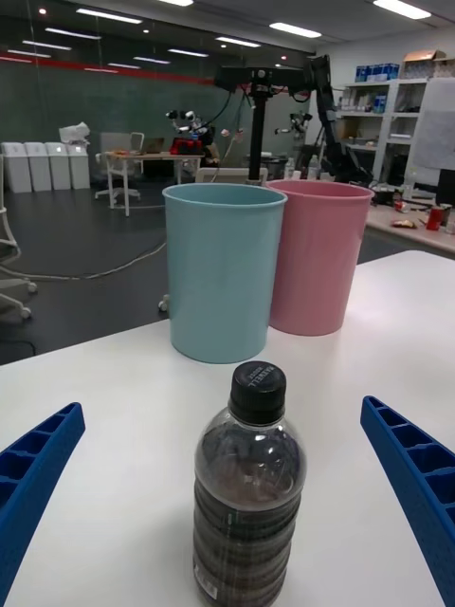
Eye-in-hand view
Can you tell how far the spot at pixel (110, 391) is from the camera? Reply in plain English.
That's 46 cm.
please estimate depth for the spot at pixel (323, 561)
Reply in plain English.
Somewhere near 29 cm.
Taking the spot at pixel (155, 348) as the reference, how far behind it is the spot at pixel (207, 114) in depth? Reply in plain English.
The spot at pixel (207, 114) is farther by 646 cm.
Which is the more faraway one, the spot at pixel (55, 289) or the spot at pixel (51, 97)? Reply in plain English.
The spot at pixel (51, 97) is deeper.
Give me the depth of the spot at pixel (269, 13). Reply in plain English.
600 cm or so.
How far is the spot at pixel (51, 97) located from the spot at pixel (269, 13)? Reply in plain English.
approx 378 cm
